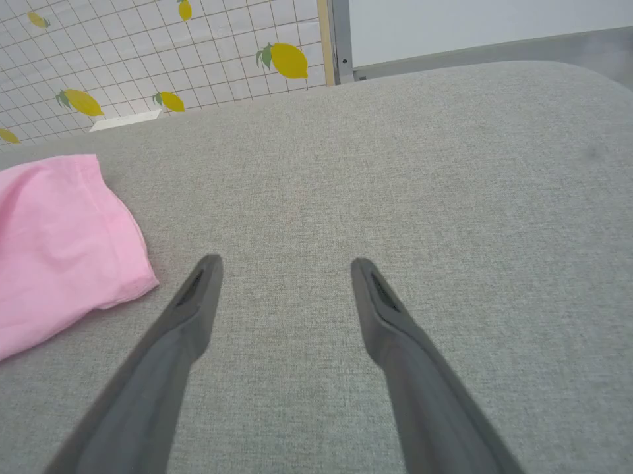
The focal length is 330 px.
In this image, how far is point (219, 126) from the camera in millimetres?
315

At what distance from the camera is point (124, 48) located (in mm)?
656

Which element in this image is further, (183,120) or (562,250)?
(183,120)

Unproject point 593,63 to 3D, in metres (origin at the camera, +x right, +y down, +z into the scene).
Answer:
(0.673, -0.423, 0.848)

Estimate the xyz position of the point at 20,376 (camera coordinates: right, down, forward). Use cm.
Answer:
(-17.4, 8.4, 16.9)

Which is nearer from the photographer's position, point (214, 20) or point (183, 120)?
point (183, 120)

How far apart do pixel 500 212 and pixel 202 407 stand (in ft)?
0.660

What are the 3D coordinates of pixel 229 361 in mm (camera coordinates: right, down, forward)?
(-45, 64, 164)

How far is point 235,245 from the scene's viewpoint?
0.690 feet

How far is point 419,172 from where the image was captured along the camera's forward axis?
9.44 inches

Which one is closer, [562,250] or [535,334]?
[535,334]

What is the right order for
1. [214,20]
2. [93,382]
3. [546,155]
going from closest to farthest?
[93,382]
[546,155]
[214,20]

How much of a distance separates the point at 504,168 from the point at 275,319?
18.4cm

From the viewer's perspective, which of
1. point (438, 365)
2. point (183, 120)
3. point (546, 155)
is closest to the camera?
point (438, 365)

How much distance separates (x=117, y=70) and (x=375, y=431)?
2.849ft

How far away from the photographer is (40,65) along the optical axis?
671 millimetres

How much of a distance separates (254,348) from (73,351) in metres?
0.112

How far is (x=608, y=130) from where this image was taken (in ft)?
0.831

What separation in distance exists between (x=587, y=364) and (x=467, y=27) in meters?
0.864

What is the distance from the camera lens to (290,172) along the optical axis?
25.2 centimetres

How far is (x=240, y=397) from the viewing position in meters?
0.154

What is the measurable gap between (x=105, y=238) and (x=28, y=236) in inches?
2.47

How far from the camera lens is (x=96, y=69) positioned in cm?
68.9
